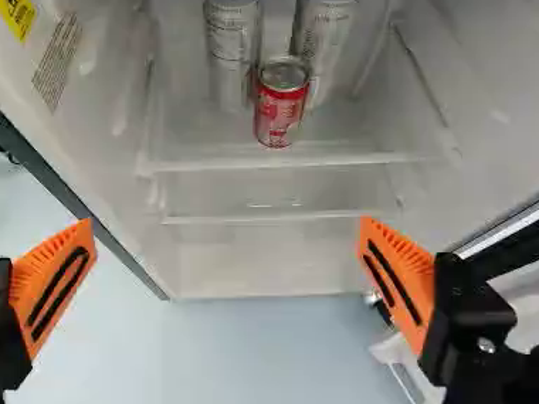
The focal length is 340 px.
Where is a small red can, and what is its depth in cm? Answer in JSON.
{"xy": [284, 78], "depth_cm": 35.0}
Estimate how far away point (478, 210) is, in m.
0.376
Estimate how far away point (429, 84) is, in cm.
45.5
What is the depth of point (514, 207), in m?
0.331
